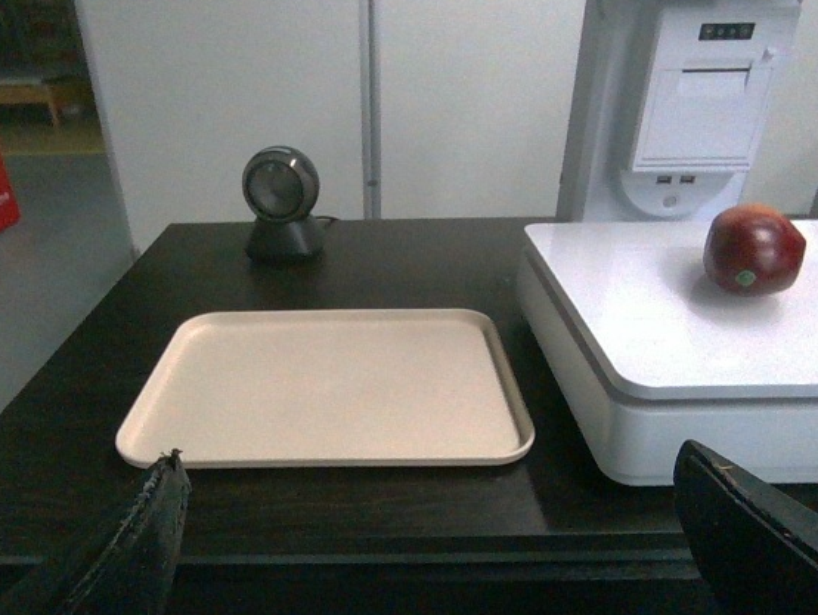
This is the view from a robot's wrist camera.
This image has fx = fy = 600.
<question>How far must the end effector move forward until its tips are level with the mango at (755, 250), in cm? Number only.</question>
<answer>30.3</answer>
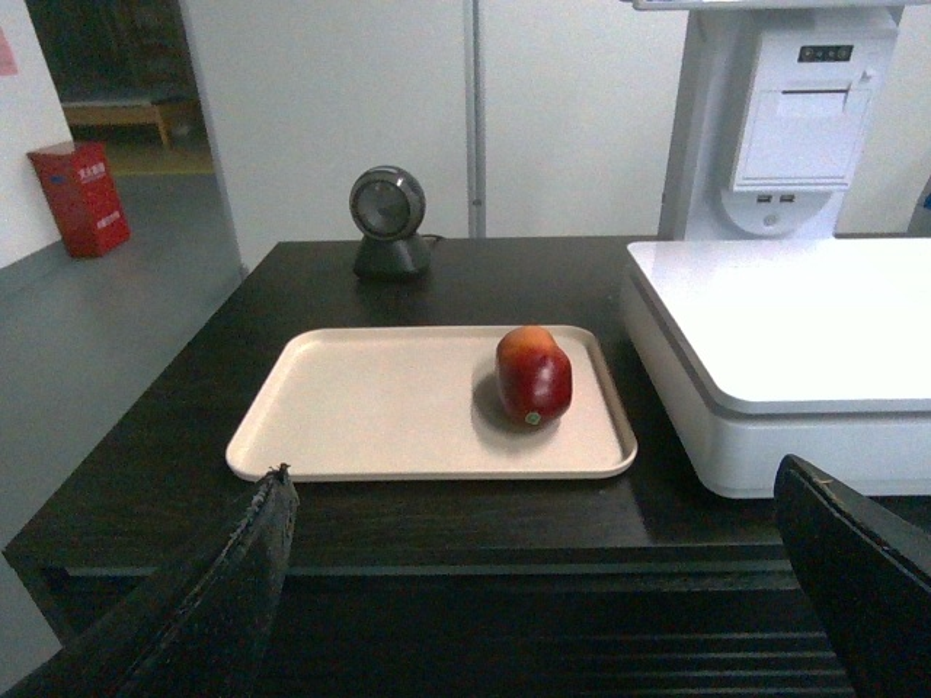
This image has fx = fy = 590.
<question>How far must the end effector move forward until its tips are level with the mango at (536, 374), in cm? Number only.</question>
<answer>29.9</answer>
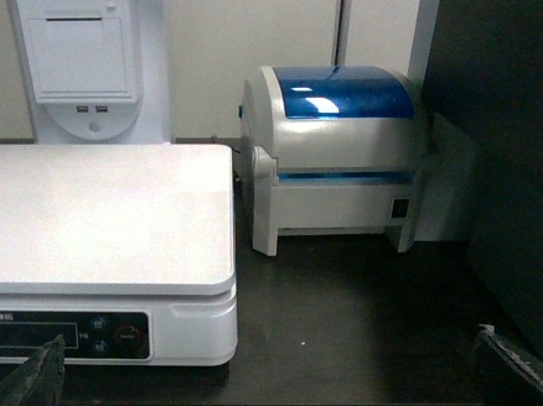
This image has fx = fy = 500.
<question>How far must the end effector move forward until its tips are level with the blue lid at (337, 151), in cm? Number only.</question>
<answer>38.5</answer>
